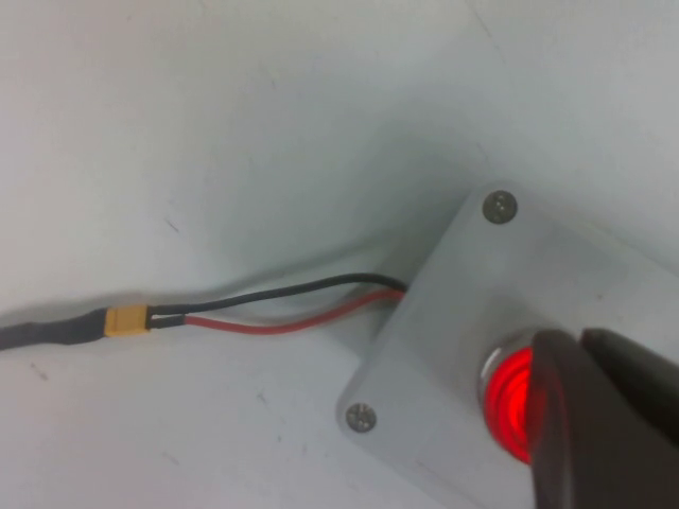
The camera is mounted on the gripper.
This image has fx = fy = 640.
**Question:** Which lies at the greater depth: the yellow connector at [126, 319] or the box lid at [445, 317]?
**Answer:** The yellow connector is the more distant one.

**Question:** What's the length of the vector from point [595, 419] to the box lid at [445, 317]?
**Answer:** My estimate is 7.9 centimetres.

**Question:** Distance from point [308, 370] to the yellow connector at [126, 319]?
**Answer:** About 6.8 centimetres apart.

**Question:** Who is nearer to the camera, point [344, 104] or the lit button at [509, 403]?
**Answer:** Looks like the lit button at [509, 403].

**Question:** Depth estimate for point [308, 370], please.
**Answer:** I'd estimate 22.7 centimetres.

